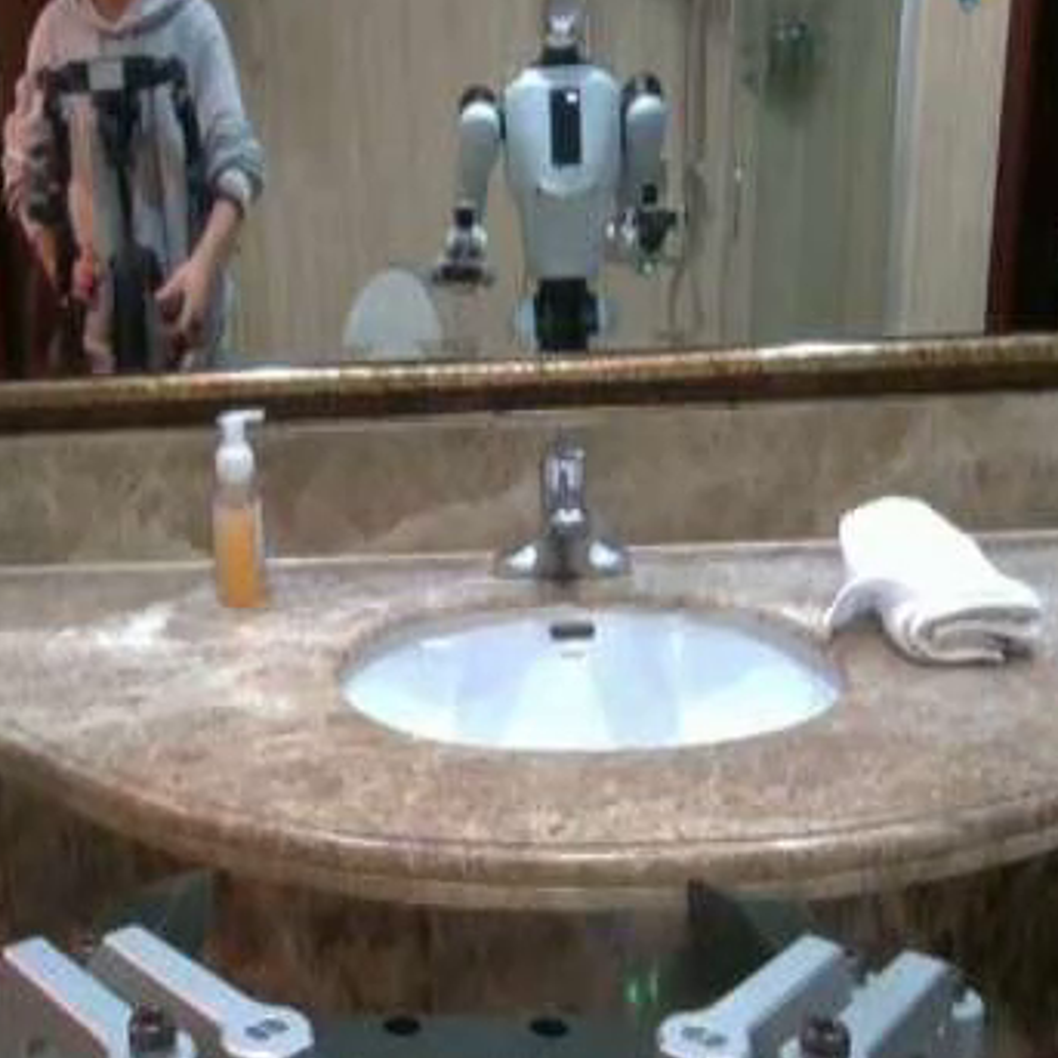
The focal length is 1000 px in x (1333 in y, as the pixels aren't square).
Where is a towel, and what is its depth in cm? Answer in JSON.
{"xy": [936, 578], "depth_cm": 75.3}
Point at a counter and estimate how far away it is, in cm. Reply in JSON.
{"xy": [143, 698], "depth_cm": 78.6}
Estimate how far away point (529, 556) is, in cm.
97.2
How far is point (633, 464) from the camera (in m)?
1.010
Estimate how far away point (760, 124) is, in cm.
281.8
